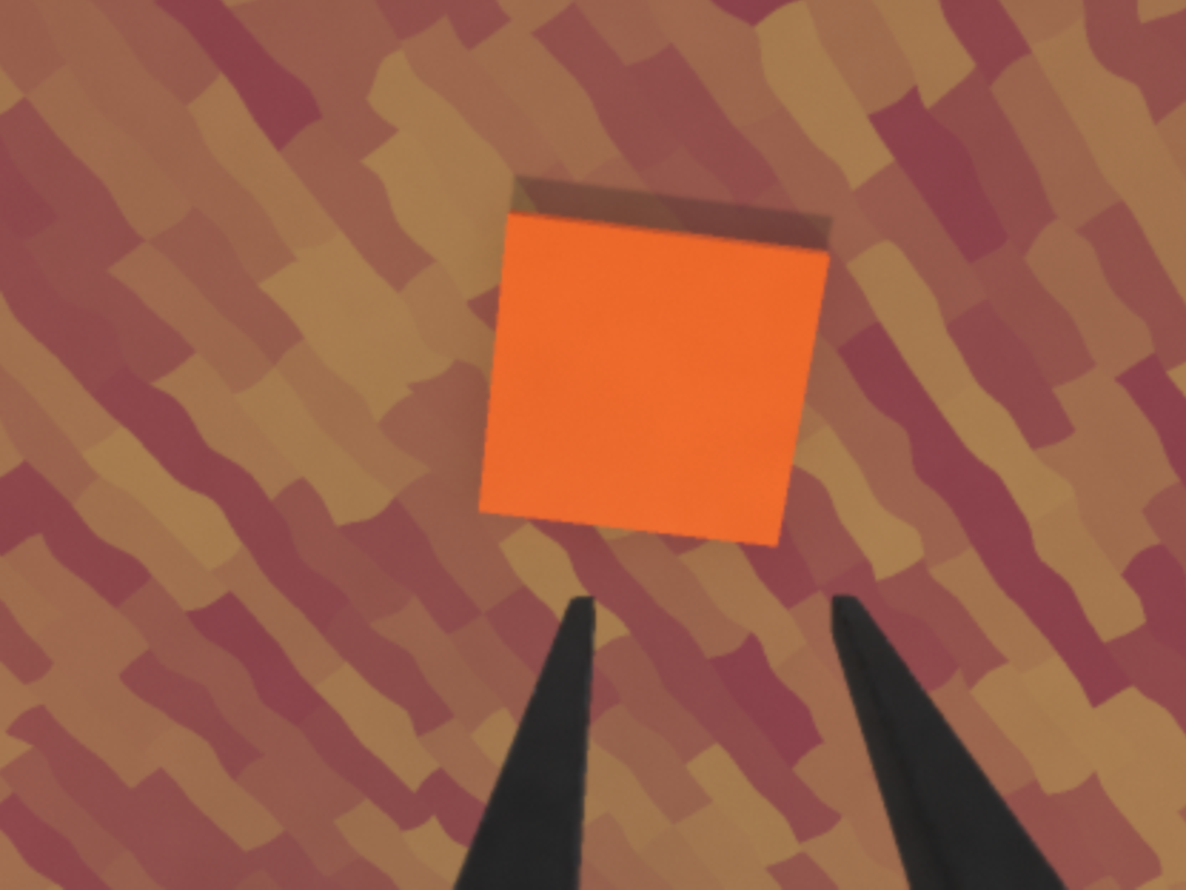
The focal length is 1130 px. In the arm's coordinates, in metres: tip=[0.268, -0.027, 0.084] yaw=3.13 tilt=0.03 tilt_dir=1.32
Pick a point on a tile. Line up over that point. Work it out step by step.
Tile: pixel (648, 377)
Spot straight below the gripper: (691, 420)
Gap right in the picture ≈ -0.008 m
Gap up in the picture ≈ 0.008 m
Picture right, in the arm's axes = (cos(yaw), sin(yaw)) = (cos(3.13), sin(3.13)) = (-1.000, 0.012)
Picture up, in the arm's axes = (-sin(yaw), cos(yaw)) = (-0.012, -1.000)
Move = gap right × picture right + gap up × picture up = -0.008 × (-1.000, 0.012) + 0.008 × (-0.012, -1.000) = (0.008, -0.008) m
Goal = tip + move = (0.268, -0.027) + (0.008, -0.008) = (0.276, -0.035) m
Distance to move = √(0.008² + (-0.008)²) = 0.011 m
Lined up already (within 0.02 m)? 0.011 < 0.02, so yes
